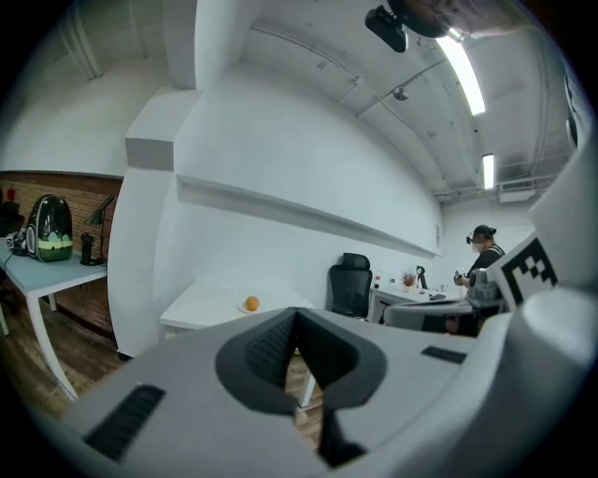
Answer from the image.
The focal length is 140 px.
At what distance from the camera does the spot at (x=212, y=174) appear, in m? ~0.82 m
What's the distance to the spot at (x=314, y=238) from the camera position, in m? ~1.33 m
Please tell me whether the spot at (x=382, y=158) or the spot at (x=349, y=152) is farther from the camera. the spot at (x=382, y=158)
